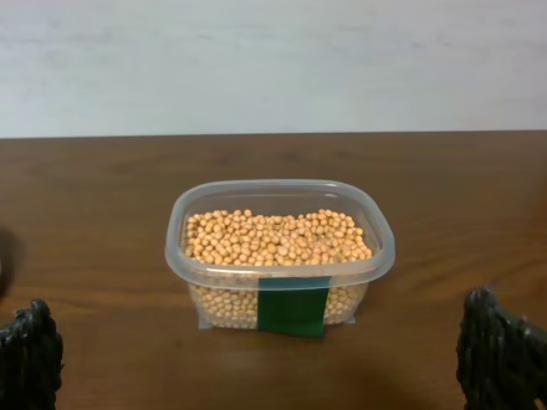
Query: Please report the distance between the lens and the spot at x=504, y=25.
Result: Looks like 581 millimeters.
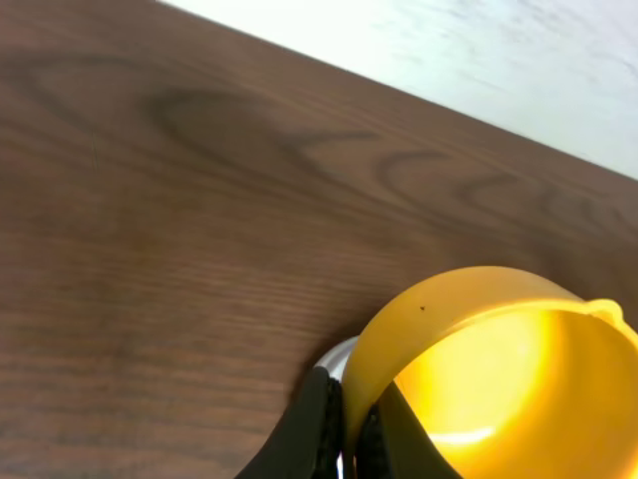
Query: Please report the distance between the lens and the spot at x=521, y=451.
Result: Looks like 101 millimeters.
